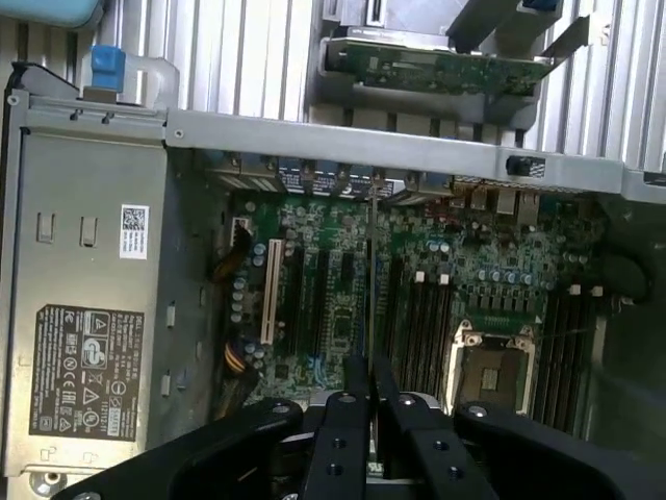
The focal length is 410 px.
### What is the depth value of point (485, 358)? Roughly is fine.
36 centimeters

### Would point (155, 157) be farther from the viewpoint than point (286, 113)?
no

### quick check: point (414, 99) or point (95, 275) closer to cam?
point (95, 275)

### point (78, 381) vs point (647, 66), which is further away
point (647, 66)

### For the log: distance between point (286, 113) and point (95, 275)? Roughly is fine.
22 centimeters

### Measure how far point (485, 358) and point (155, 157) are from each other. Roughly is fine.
31 centimeters

